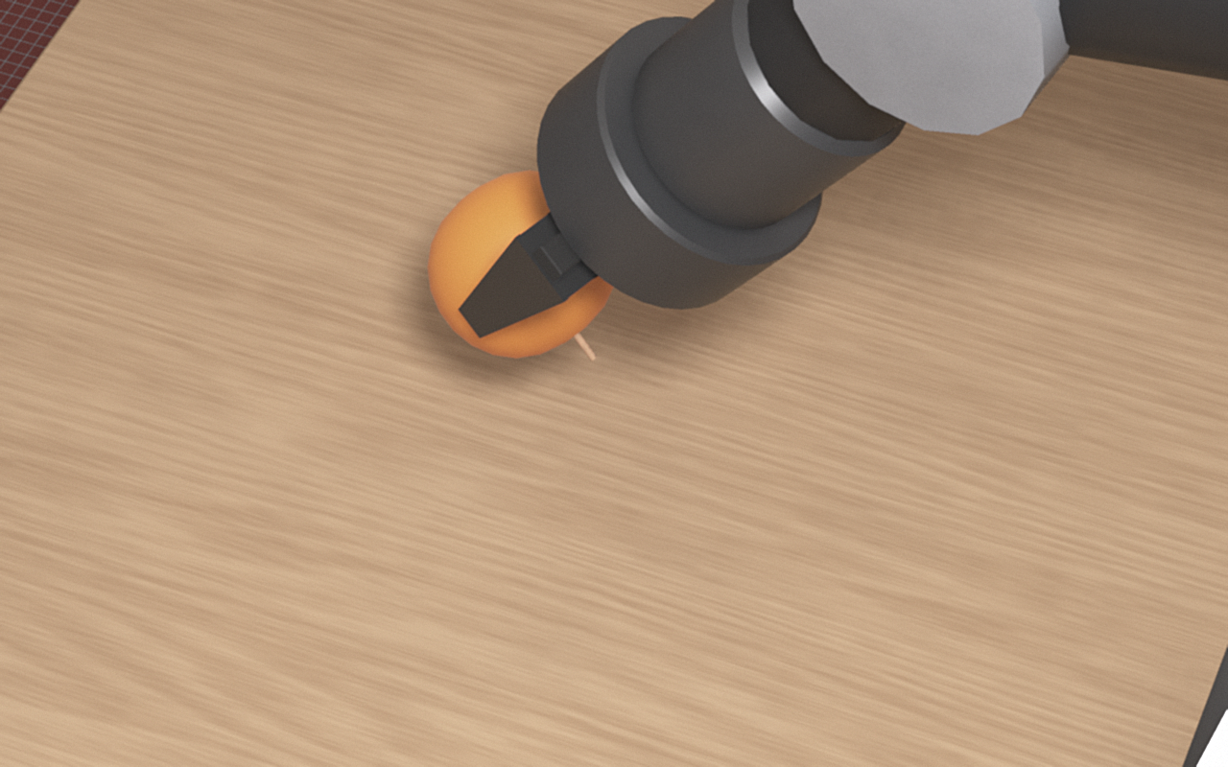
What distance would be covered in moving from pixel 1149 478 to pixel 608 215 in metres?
0.261

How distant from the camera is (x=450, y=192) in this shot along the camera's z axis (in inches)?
40.01

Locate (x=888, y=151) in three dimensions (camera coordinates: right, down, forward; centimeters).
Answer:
(10.7, -9.0, 103.6)

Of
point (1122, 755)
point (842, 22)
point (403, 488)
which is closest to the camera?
point (842, 22)

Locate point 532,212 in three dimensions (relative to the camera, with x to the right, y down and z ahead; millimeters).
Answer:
(-26, -55, 851)

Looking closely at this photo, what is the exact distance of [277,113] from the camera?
104.0 centimetres

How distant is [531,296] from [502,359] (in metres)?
0.155

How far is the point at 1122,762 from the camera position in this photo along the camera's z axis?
34.10 inches

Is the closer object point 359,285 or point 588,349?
point 588,349

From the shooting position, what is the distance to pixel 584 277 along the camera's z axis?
80.6 centimetres

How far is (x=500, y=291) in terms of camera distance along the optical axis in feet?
2.709

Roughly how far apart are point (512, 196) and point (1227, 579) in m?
0.280

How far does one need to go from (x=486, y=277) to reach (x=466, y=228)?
1.32 inches

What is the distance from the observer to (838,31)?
2.289ft

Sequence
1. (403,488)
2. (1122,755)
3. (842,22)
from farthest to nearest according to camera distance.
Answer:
(403,488) → (1122,755) → (842,22)

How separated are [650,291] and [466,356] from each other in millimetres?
179

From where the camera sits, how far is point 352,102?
3.429 ft

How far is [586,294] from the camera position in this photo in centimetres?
85.8

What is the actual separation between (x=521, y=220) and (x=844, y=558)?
16.9cm

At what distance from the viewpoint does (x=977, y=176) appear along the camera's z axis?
102.9 centimetres

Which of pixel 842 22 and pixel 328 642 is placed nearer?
pixel 842 22

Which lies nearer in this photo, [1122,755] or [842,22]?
[842,22]

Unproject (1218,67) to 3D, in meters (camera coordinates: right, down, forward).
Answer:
(0.146, -0.076, 0.643)
